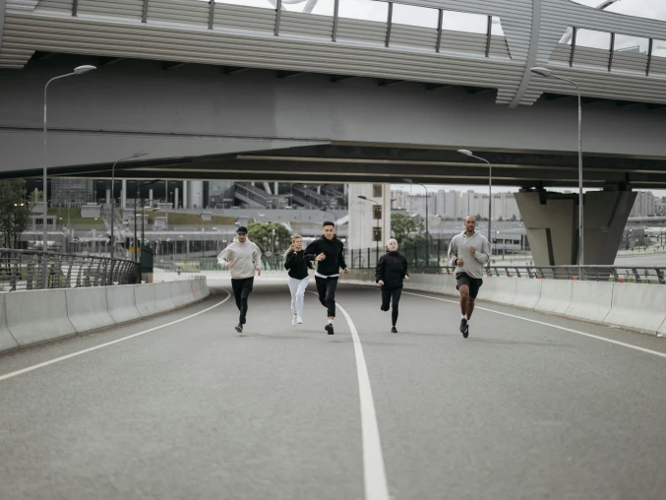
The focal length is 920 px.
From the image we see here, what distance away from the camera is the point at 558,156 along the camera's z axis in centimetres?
3956

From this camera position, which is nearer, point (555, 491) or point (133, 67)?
point (555, 491)

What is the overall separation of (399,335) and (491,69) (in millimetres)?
16114

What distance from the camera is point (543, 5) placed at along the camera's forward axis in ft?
101

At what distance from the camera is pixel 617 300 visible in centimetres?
1931

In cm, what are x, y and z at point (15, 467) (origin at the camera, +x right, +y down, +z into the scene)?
(-201, 137, 583)

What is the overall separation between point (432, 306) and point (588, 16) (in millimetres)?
11689

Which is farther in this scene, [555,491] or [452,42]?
[452,42]

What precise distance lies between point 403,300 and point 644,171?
1846 cm

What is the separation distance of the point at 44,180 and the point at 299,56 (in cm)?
1043

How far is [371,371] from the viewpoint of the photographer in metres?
10.6

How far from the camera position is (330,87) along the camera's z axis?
3002 cm

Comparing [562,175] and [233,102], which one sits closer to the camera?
[233,102]

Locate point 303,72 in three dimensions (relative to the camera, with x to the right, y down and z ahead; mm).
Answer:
(-912, -5487, 28422)

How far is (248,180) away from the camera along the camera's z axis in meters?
45.8

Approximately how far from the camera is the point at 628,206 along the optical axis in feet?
159

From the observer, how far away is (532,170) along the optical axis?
47579mm

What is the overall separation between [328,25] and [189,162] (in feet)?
28.1

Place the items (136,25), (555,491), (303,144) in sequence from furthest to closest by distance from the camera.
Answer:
(303,144)
(136,25)
(555,491)

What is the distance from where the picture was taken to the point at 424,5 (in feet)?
93.5

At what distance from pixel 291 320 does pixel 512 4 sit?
580 inches

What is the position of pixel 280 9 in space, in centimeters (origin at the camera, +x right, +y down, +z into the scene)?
(-152, -702, 2685)

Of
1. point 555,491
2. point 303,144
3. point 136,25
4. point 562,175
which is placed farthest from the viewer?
point 562,175
